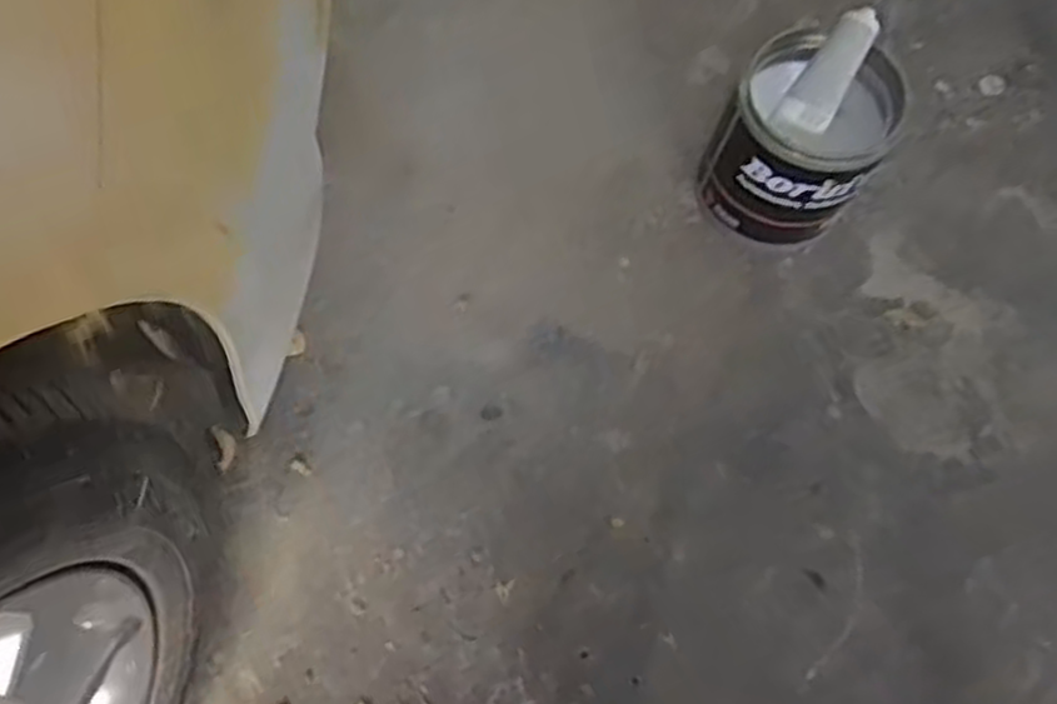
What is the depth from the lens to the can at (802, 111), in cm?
92.4
